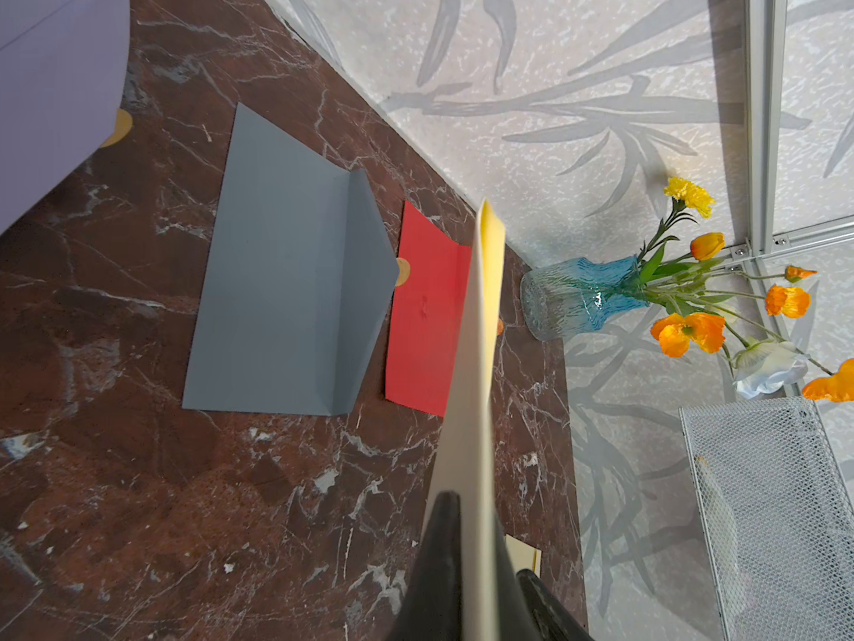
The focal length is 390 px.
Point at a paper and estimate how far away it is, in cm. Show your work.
Position in the image: (301, 261)
Opposite edges: (274, 413), (323, 158)
Apparent size = √((323 - 274)² + (413 - 158)²) = 260 px
Real size ≈ 21.8 cm
Depth = focal length × real size / apparent size = 390 × 21.8 / 260 = 32.7 cm
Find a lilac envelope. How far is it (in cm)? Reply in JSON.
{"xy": [18, 48], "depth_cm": 20.9}
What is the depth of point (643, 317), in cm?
85.5
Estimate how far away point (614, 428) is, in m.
0.806
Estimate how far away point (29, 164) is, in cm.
18.7
